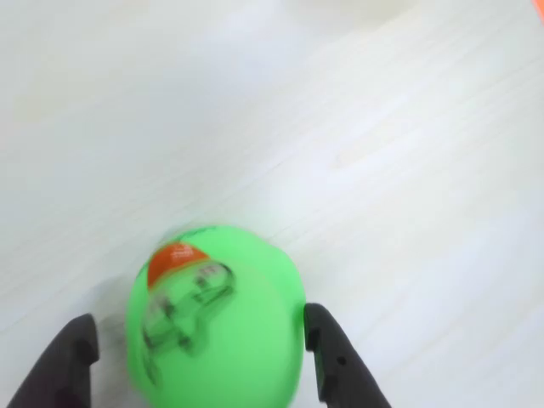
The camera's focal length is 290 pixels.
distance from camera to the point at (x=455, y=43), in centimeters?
It's 17.6cm away.

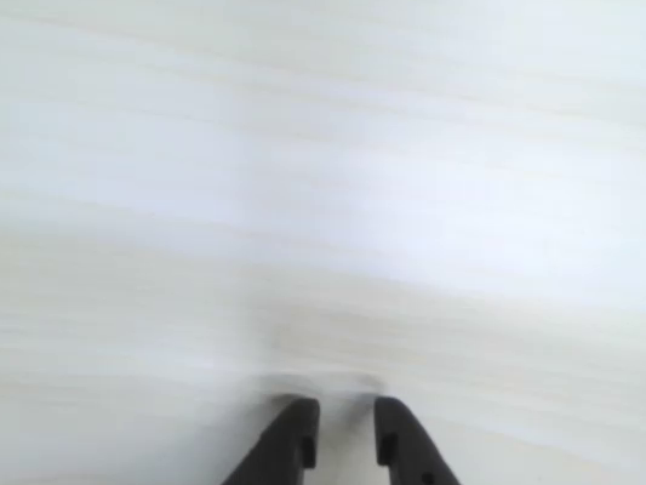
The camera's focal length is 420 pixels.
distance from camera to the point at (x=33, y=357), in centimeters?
It's 11.4cm away.

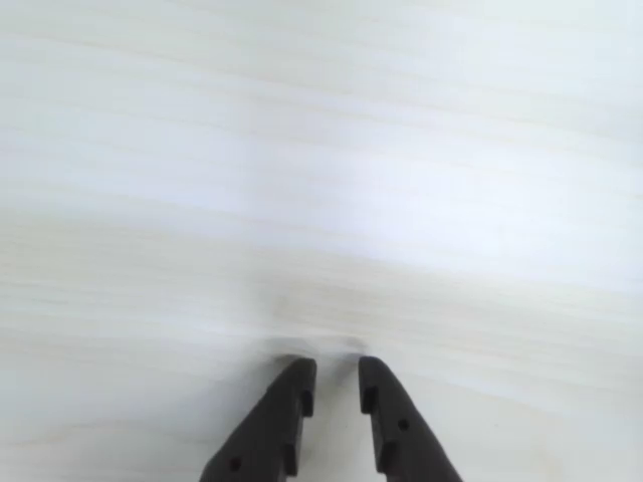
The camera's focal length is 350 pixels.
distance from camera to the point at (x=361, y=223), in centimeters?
It's 12.6cm away.

